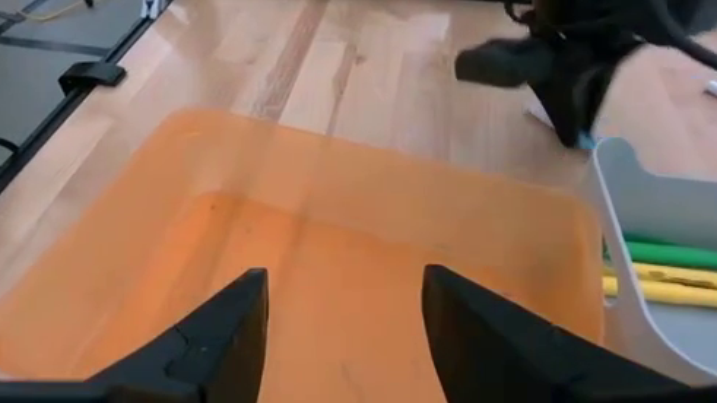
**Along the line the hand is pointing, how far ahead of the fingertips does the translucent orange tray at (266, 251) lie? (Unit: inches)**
Approx. 7.2 inches

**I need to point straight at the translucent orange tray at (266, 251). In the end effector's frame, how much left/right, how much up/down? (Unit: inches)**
Left 1.2 inches, down 3.2 inches

